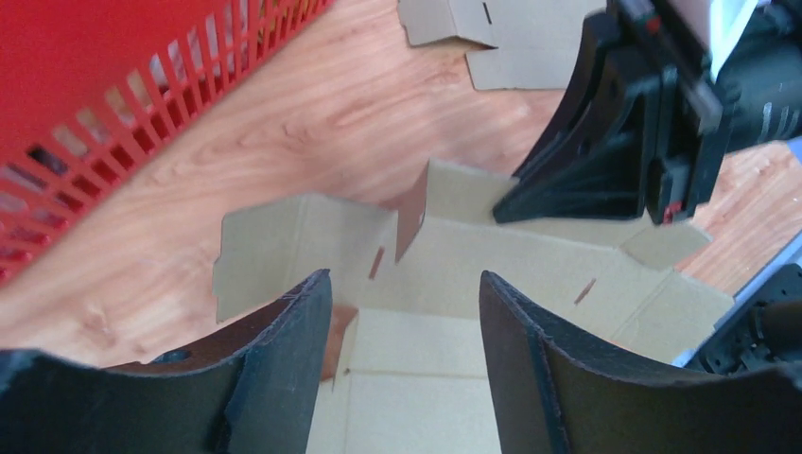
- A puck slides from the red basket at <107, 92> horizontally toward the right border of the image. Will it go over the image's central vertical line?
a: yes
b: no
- a
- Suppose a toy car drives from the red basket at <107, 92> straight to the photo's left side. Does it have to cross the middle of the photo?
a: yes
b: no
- b
